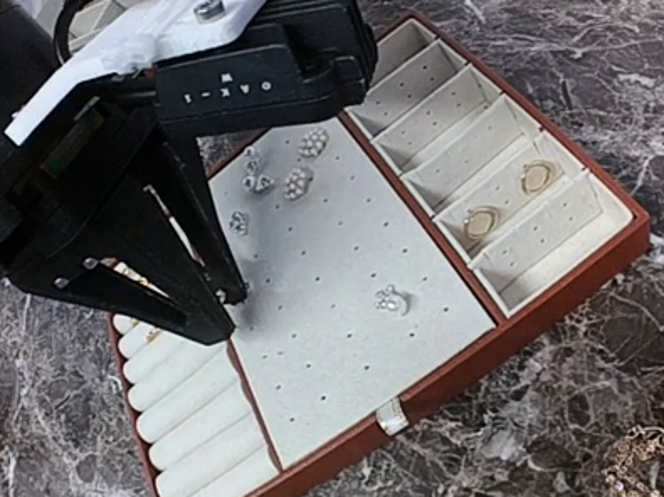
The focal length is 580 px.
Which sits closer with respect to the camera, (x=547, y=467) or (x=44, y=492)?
(x=547, y=467)

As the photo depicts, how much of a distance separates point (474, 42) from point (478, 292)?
5.52 inches

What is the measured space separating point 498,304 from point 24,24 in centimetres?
17.4

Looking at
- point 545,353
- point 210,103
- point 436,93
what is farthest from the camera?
point 436,93

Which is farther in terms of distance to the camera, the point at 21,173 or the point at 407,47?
the point at 407,47

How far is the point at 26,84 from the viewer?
0.479 ft

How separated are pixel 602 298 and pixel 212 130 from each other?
0.140 metres

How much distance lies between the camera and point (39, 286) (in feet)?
0.570

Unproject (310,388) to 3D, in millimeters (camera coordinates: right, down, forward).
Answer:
(-8, 49, 199)

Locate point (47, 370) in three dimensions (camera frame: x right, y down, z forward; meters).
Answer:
(-0.175, 0.075, 0.320)

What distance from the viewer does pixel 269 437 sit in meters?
0.199

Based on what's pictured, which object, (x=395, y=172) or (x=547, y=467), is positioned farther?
(x=395, y=172)

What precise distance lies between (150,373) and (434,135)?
163mm

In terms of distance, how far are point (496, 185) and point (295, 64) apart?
109 millimetres

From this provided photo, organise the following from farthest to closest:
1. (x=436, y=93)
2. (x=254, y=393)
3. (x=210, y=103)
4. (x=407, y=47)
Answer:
(x=407, y=47)
(x=436, y=93)
(x=254, y=393)
(x=210, y=103)

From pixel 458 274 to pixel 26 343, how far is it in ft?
0.968

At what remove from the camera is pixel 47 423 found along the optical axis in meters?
0.300

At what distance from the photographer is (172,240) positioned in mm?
178

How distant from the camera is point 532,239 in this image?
192 millimetres

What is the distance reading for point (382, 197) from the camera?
0.220 m

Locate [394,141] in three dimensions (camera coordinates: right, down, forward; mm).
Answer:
(26, -45, 238)

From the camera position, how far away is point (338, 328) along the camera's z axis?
8.04 inches

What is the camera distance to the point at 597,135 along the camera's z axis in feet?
0.691
